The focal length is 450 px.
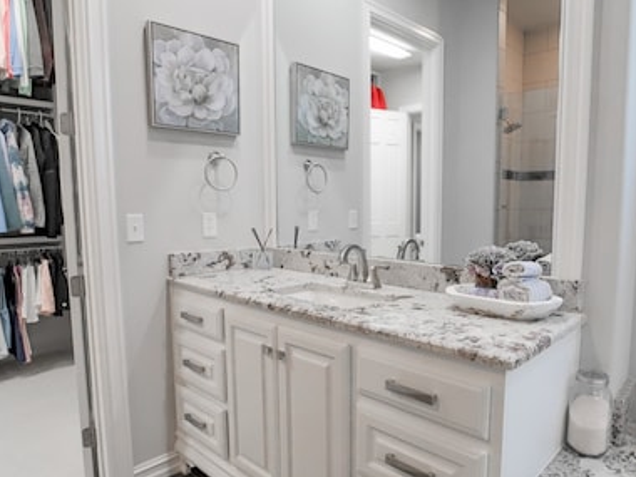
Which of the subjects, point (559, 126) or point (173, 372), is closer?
point (559, 126)

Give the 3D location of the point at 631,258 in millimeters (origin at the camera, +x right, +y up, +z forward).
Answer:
(981, -63, 1309)

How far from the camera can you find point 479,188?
5.43 ft

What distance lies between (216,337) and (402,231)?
89 centimetres

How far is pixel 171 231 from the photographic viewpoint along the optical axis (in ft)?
6.89

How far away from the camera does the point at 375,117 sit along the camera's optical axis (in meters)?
2.11

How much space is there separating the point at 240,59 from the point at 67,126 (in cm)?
84

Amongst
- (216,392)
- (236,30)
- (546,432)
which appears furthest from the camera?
(236,30)

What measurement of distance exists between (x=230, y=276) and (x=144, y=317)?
398mm

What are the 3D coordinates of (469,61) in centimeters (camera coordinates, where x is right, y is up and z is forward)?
(59, 68, 169)

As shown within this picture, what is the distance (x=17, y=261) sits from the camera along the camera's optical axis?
142 inches

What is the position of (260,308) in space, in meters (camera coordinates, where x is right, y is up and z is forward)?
(-0.20, -0.25, 1.62)

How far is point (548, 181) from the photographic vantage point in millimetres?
1406

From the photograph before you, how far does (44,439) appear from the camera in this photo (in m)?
2.54

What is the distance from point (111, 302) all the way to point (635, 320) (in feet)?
6.42

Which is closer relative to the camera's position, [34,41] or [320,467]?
[320,467]

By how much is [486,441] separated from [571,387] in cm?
46

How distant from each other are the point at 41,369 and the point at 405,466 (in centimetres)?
342

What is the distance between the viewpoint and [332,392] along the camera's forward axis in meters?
1.38

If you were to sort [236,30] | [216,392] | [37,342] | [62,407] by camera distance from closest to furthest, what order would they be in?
[216,392], [236,30], [62,407], [37,342]

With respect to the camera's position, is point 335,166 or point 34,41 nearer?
point 335,166

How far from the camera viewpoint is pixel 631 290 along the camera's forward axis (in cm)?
133

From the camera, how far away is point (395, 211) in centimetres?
199
